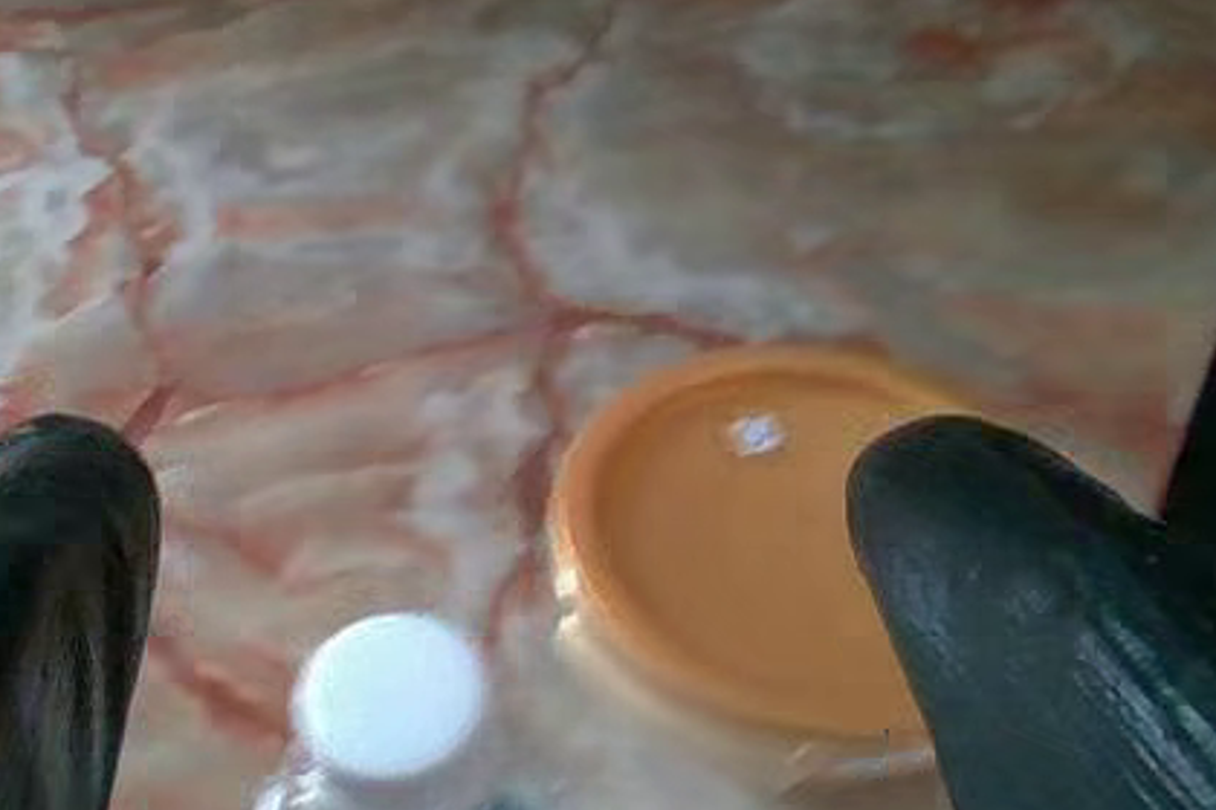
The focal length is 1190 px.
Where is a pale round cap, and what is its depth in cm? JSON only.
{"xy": [389, 701], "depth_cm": 17.0}
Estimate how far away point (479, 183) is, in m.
0.518
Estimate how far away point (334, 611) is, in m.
0.351
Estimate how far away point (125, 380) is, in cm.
43.5
